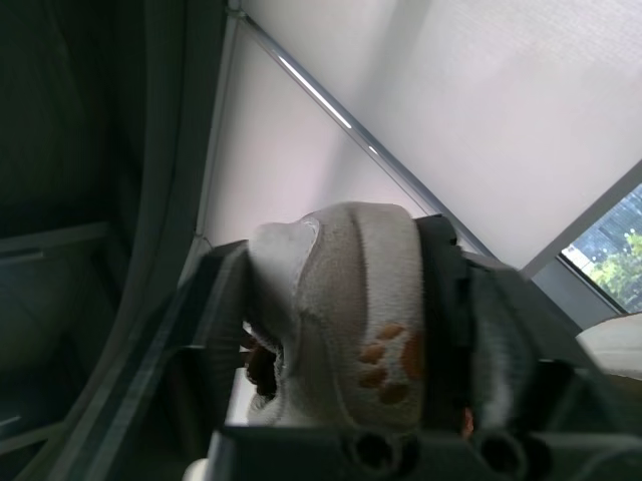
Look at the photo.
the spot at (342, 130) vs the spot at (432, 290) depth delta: 97.4 centimetres.
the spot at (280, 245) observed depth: 9.2 centimetres.
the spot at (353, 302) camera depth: 7.9 centimetres.
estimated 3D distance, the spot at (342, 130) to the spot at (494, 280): 102.5 centimetres.
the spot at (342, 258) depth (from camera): 8.5 centimetres.
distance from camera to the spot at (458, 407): 7.6 centimetres.
